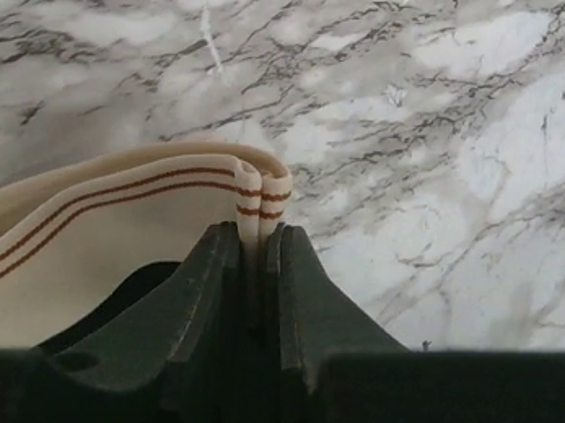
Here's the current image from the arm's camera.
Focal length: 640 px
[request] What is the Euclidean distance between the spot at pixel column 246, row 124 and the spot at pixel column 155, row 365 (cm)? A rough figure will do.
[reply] 15 cm
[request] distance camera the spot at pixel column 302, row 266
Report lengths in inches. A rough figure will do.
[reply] 4 in
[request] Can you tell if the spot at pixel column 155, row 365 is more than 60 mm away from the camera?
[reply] yes
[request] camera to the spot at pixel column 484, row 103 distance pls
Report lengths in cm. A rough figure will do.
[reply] 27 cm
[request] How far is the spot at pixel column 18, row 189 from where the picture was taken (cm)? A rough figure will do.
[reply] 17 cm
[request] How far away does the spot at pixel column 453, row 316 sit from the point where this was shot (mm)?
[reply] 325 mm
